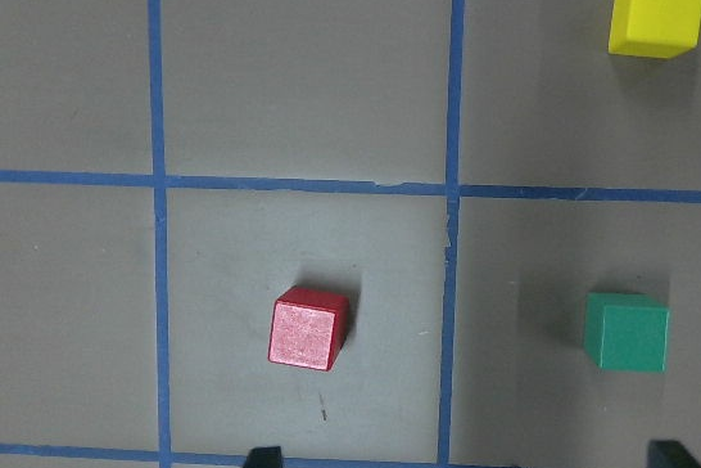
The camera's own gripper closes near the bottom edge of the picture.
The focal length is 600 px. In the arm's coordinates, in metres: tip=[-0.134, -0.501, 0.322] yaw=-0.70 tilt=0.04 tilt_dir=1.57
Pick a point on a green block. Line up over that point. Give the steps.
Green block: at (625, 324)
Going straight down, the gripper lands at: (443, 280)
Gap right in the image ≈ 0.133 m
Gap up in the image ≈ -0.028 m
Image right, in the arm's axes = (cos(yaw), sin(yaw)) = (cos(-0.70), sin(-0.70)) = (0.765, -0.644)
Image up, in the arm's axes = (-sin(yaw), cos(yaw)) = (0.644, 0.765)
Move = gap right · image right + gap up · image up = 0.133 · (0.765, -0.644) + (-0.028) · (0.644, 0.765) = (0.084, -0.107) m
New position = tip + move = (-0.134, -0.501) + (0.084, -0.107) = (-0.050, -0.608) m
Length of the move = √(0.084² + (-0.107)²) = 0.136 m
Already lined up (within 0.02 m)? 0.136 ≥ 0.02, so no
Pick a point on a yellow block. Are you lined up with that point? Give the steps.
Yellow block: at (657, 3)
Going straight down, the gripper lands at: (443, 280)
Gap right in the image ≈ 0.150 m
Gap up in the image ≈ 0.199 m
Image right, in the arm's axes = (cos(yaw), sin(yaw)) = (cos(-0.70), sin(-0.70)) = (0.765, -0.644)
Image up, in the arm's axes = (-sin(yaw), cos(yaw)) = (0.644, 0.765)
Move = gap right · image right + gap up · image up = 0.150 · (0.765, -0.644) + 0.199 · (0.644, 0.765) = (0.243, 0.056) m
New position = tip + move = (-0.134, -0.501) + (0.243, 0.056) = (0.109, -0.445) m
Length of the move = √(0.243² + 0.056²) = 0.249 m
Lined up (within 0.02 m)? 0.249 ≥ 0.02, so no
